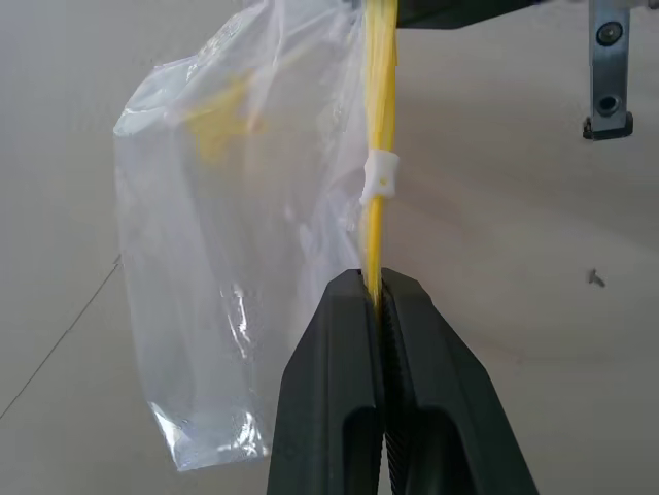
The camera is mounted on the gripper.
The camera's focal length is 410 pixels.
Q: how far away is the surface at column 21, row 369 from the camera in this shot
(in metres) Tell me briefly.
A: From the lens, the surface at column 21, row 369 is about 0.219 metres away.
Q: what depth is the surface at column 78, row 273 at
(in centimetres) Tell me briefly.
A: The camera sees the surface at column 78, row 273 at a depth of 23.4 centimetres.
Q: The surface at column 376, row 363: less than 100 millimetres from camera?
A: yes
